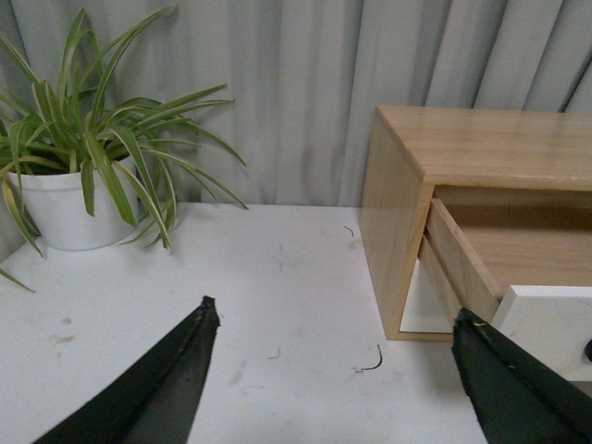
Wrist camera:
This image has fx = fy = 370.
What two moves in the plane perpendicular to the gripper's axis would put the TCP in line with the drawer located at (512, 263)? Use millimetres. 201 mm to the right, then 137 mm down.
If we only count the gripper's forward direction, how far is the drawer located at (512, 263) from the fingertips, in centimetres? 21.1 cm.
